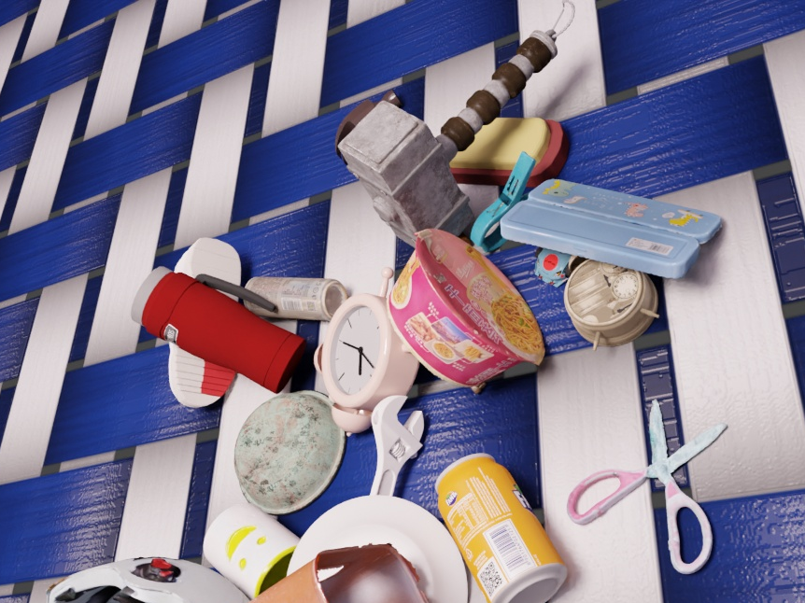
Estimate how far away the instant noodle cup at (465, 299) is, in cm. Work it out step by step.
Edges: (430, 228), (536, 365)
Physical span across the view ≈ 18.2 cm
Apparent span = sqrt((536 - 430)^2 + (365 - 228)^2) = 173 px
Focal length ≈ 860 px
Depth = focal length * physical span / apparent span = 860 * 18.2 / 173 = 90.5 cm
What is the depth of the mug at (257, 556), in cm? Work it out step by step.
Edges: (214, 518), (285, 576)
Physical span across the view ≈ 9.9 cm
Apparent span = sqrt((285 - 214)^2 + (576 - 518)^2) = 92 px
Depth = focal length * physical span / apparent span = 860 * 9.9 / 92 = 92.5 cm
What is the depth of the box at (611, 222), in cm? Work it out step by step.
Edges: (513, 205), (700, 247)
Physical span across the view ≈ 20.1 cm
Apparent span = sqrt((700 - 513)^2 + (247 - 205)^2) = 192 px
Depth = focal length * physical span / apparent span = 860 * 20.1 / 192 = 90.0 cm
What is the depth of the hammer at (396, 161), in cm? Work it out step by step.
Edges: (367, 100), (456, 236)
Physical span across the view ≈ 21.4 cm
Apparent span = sqrt((456 - 367)^2 + (236 - 100)^2) = 163 px
Depth = focal length * physical span / apparent span = 860 * 21.4 / 163 = 112.9 cm
